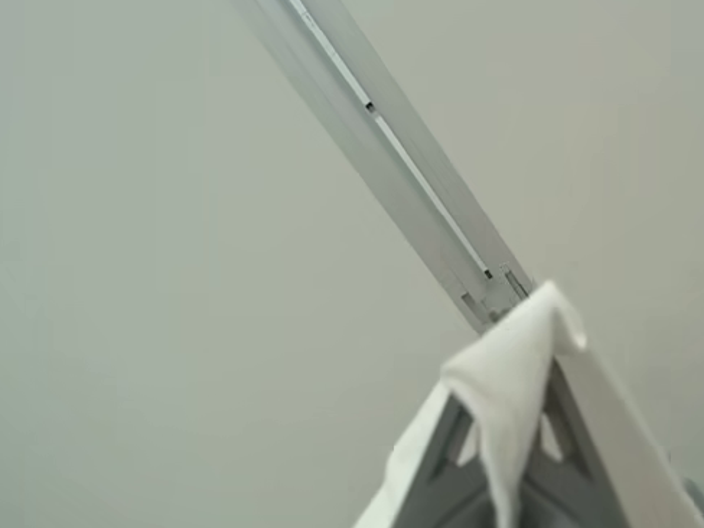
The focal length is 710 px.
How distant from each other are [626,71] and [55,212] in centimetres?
62.4

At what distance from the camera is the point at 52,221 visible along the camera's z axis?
85.6 centimetres

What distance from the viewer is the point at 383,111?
637mm

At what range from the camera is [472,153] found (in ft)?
2.013

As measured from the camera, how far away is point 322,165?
682 mm

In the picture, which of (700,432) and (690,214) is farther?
(700,432)

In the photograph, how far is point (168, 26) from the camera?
2.303 feet

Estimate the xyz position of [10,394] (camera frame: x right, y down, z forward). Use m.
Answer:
(-0.438, 0.173, 1.005)

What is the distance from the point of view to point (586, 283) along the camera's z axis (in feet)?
1.987

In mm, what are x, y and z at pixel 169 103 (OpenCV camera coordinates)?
(-169, -152, 731)

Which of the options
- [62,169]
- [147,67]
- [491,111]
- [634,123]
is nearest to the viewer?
[634,123]

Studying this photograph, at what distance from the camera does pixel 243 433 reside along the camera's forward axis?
33.54 inches

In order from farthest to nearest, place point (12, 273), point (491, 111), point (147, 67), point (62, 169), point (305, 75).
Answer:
point (12, 273), point (62, 169), point (147, 67), point (305, 75), point (491, 111)

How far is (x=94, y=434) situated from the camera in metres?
0.964

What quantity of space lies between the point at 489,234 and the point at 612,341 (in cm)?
14.8

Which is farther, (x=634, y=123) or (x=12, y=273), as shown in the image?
(x=12, y=273)

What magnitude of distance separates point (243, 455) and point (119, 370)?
0.179 meters

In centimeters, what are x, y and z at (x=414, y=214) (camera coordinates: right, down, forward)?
(5.9, -4.5, 65.9)

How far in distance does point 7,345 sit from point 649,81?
0.824 metres

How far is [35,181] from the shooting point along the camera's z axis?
2.768 ft

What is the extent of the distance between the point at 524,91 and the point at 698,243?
7.51 inches

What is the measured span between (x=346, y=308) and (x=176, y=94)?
10.14 inches

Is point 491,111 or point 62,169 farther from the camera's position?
point 62,169
